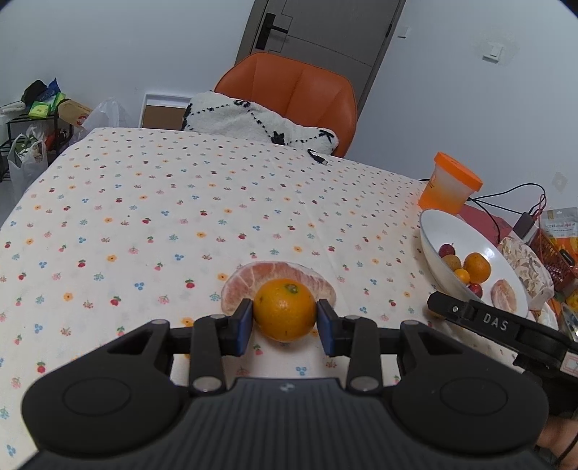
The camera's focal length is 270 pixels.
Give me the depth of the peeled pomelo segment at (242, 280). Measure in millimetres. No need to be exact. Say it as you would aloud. One hundred seventy-six millimetres
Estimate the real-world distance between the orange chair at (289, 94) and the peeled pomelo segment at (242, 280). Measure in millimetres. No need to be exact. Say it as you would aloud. Eight hundred seven millimetres
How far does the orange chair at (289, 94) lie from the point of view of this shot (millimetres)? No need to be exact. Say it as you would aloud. Seven hundred ninety-eight millimetres
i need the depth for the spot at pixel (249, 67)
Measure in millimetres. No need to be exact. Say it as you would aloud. Seven hundred thirty-four millimetres
